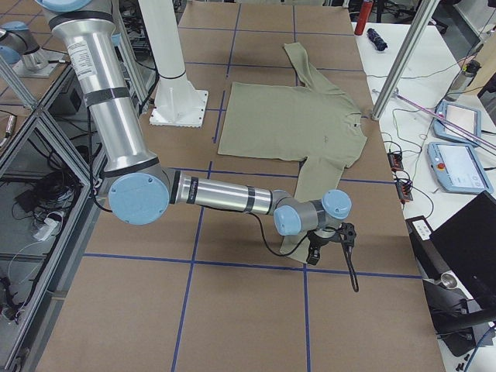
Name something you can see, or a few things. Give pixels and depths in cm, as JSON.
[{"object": "red cylinder bottle", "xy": [364, 12], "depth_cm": 198.4}, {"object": "clear water bottle", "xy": [467, 73], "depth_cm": 156.2}, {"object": "black monitor with stand", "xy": [456, 263], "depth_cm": 93.0}, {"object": "white power strip", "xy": [43, 233], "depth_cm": 183.8}, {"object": "folded dark blue umbrella", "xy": [380, 43], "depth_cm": 197.1}, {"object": "aluminium frame post", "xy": [376, 110], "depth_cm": 138.4}]
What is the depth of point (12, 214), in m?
1.954
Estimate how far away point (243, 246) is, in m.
1.059
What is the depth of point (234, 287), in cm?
97.3
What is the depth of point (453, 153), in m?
1.418
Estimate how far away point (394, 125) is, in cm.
156.4
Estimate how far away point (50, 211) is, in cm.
190.5
